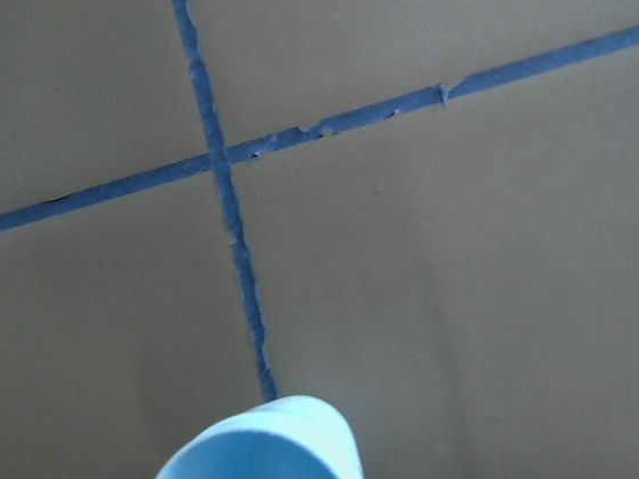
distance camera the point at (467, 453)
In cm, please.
It's 26.5 cm away.
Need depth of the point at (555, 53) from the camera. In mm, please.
The depth is 272 mm.
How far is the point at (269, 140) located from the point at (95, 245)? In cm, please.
It's about 11.4 cm.
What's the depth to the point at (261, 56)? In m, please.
Roughly 0.293 m from the viewpoint.
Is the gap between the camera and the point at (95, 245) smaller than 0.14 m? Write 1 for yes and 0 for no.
0
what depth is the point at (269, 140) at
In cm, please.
Somewhere near 29.0 cm.
